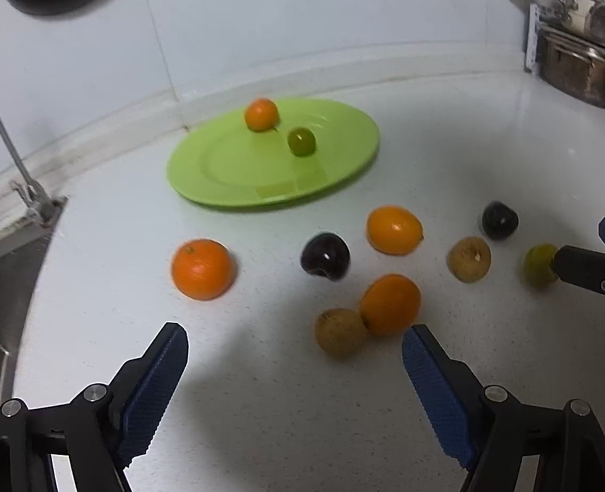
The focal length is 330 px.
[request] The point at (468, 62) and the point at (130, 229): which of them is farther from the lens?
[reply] The point at (468, 62).
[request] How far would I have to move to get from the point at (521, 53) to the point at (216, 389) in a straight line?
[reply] 79.7 cm.
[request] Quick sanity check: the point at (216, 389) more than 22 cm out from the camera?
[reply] No.
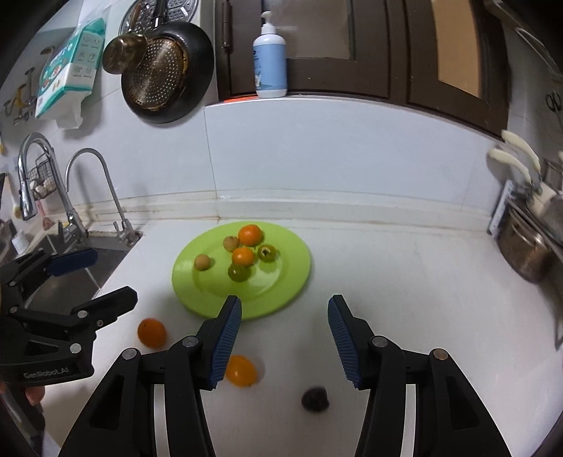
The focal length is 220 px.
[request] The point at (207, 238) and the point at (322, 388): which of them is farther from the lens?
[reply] The point at (207, 238).
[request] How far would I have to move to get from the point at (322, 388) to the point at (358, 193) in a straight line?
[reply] 36.2 cm.
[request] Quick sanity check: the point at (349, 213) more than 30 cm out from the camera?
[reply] Yes.
